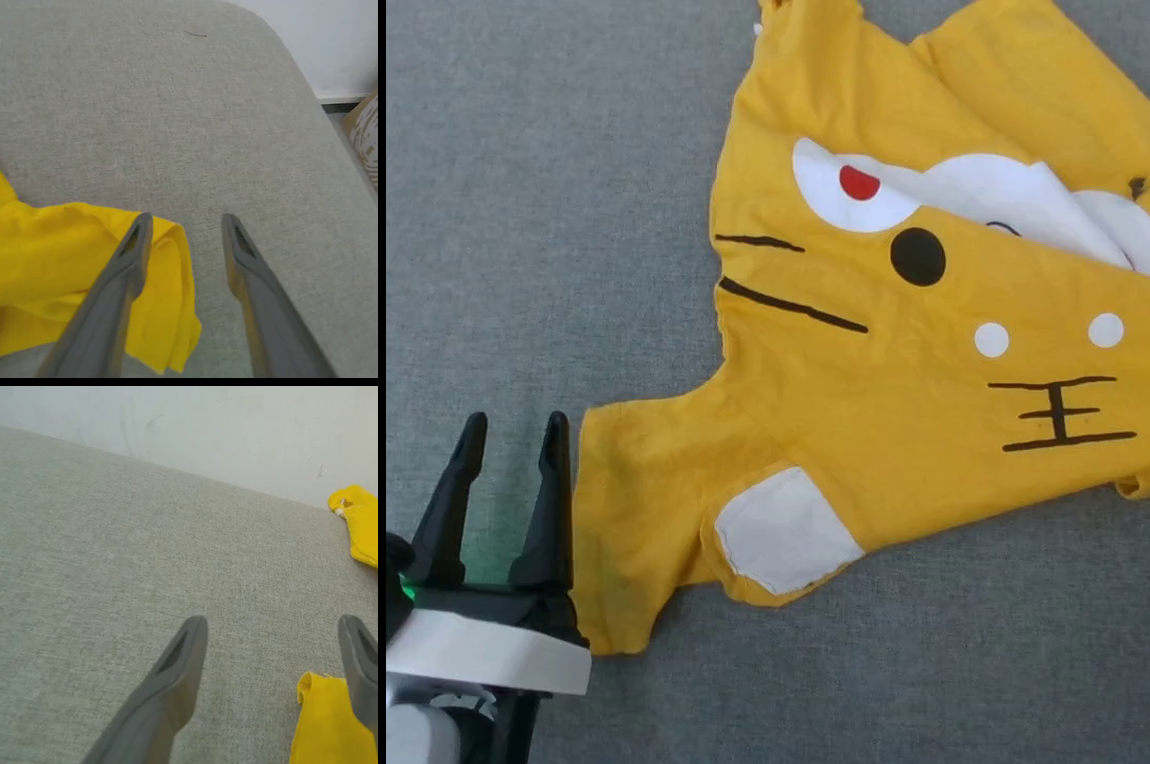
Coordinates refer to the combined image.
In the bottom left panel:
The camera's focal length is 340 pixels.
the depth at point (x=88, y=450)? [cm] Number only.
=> 32.3
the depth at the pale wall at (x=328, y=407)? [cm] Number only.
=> 38.2
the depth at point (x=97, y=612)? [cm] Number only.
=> 16.4
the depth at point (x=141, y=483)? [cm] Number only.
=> 28.5
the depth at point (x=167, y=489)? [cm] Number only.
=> 28.3
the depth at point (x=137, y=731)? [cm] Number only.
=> 7.0
